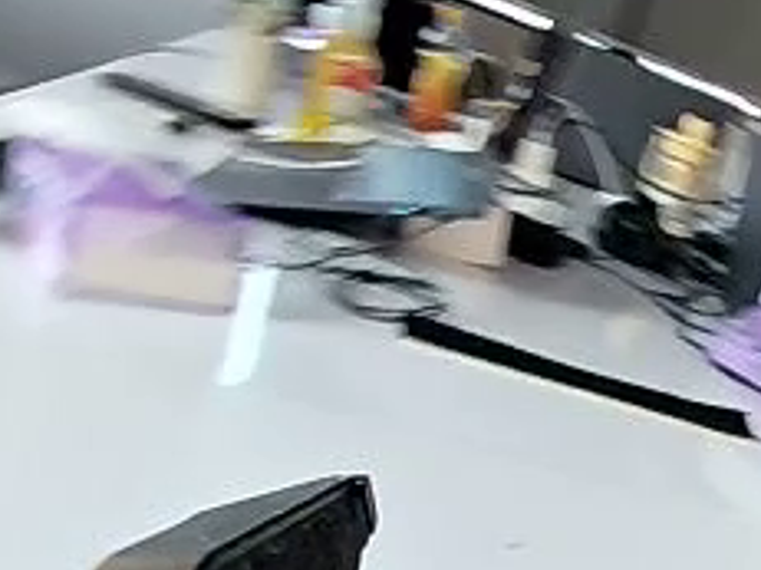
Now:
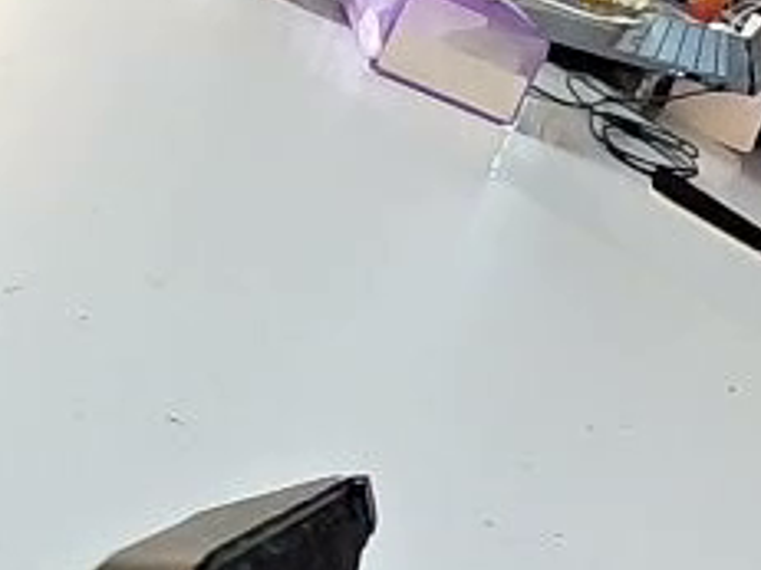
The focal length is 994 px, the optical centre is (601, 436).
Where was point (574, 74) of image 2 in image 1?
[298, 231]
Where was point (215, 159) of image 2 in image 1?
out of view
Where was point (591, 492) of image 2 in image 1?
out of view
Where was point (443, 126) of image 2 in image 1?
[153, 338]
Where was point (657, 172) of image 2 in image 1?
[404, 318]
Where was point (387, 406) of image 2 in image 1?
out of view
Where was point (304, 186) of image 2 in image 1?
out of view
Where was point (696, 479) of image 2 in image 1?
out of view
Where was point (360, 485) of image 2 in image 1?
on the gripper
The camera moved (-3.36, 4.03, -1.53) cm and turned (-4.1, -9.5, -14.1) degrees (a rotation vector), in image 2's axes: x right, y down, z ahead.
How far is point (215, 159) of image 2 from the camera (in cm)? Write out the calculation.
Match in image 1: out of view, so can't triangulate
Depth by eye ≈ 39.2 cm
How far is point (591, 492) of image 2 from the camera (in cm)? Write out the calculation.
Match in image 1: out of view, so can't triangulate
Depth by eye ≈ 34.3 cm
